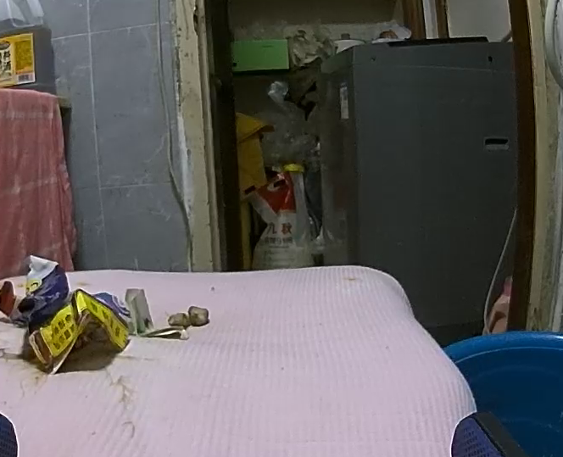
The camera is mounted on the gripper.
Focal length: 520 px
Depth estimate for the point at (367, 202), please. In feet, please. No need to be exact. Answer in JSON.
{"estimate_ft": 4}
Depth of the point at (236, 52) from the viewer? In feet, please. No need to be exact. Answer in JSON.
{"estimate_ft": 6}
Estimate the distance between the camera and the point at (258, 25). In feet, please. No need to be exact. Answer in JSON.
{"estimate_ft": 7}
